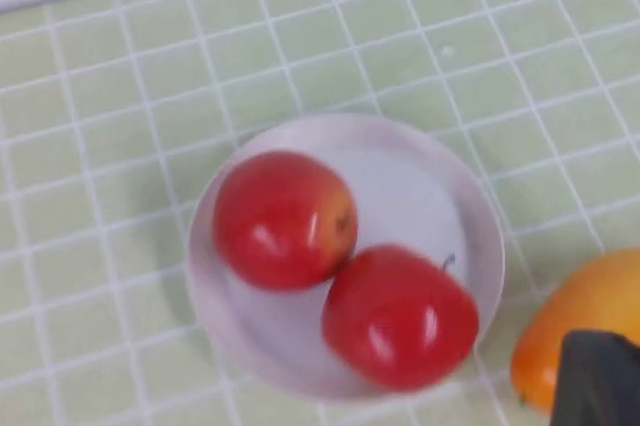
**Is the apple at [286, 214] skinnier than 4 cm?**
nope

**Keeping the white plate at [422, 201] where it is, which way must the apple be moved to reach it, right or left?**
right

